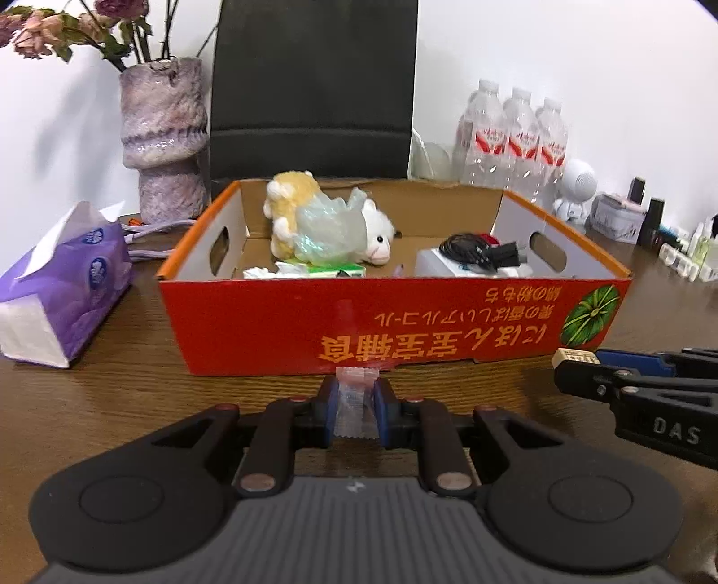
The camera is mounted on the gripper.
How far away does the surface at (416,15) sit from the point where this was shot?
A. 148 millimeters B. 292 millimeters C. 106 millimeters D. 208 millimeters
B.
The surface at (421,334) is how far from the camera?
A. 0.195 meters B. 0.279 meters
A.
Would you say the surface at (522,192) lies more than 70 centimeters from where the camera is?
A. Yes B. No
B.
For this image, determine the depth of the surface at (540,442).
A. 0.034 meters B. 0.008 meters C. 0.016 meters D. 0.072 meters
D.
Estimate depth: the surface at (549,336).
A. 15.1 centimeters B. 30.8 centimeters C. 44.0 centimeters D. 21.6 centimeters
D.
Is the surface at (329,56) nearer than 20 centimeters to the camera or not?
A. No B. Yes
A.
